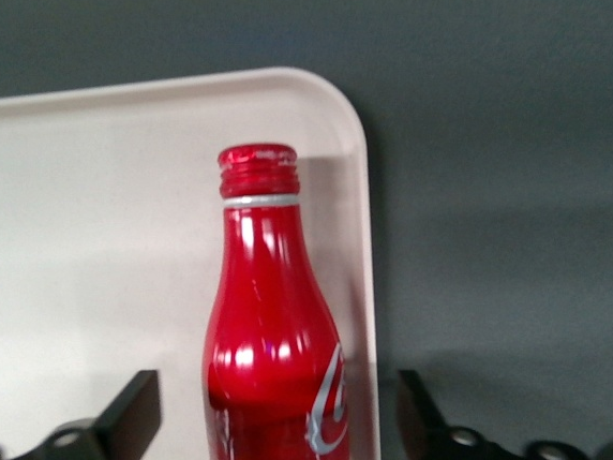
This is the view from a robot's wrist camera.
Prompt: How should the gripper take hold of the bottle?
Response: It should close gently on opposite sides of the bottle's body, as the smooth surface may slip.

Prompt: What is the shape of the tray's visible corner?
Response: Rounded

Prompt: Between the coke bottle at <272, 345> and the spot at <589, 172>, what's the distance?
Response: 14.2 cm.

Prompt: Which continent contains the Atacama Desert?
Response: The Atacama Desert is located in South America.

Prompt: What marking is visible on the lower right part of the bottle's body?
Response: A curved white line design

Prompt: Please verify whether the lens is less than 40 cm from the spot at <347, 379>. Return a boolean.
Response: True

